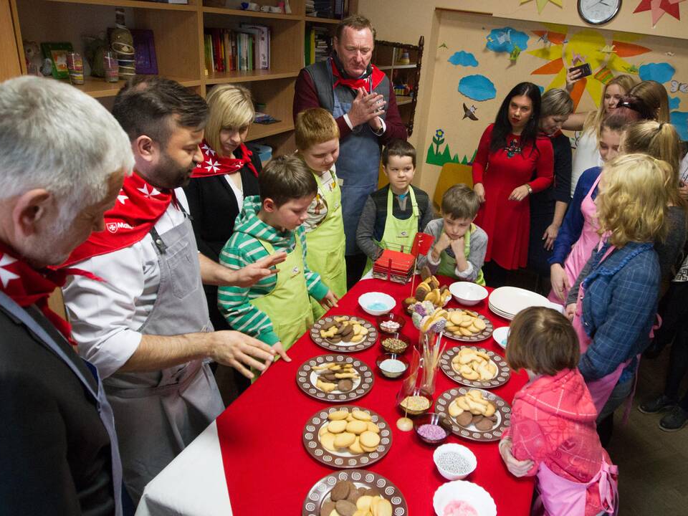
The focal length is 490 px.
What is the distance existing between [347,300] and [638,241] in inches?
44.9

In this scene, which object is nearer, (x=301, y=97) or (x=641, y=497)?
(x=641, y=497)

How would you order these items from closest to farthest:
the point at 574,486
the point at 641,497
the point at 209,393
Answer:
the point at 574,486, the point at 209,393, the point at 641,497

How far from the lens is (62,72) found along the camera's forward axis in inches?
103

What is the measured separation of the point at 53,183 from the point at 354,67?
2388mm

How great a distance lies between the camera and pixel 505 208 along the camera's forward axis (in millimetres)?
3297

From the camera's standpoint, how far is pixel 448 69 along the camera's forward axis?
4.82 meters

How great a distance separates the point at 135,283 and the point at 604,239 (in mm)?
1718

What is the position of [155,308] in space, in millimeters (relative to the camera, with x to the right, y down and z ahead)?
(-568, 153, 1475)

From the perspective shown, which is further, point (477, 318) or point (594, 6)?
point (594, 6)

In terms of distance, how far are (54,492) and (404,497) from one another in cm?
82

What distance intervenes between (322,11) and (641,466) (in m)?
4.02

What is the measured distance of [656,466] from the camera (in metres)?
2.53

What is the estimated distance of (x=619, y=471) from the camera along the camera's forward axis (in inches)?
97.4

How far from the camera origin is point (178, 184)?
58.2 inches

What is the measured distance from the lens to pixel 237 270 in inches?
71.1

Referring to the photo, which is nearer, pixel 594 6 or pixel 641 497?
pixel 641 497

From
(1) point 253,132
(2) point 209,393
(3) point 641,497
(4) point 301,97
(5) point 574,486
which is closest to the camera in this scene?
(5) point 574,486

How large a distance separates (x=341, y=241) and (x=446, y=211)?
1.94 feet

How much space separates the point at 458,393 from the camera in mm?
1610

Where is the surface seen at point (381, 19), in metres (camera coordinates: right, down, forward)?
(0.36, -2.27, 4.66)

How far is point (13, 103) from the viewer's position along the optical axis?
0.73 meters

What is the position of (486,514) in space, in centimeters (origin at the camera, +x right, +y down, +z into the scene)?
(35, 64, 121)
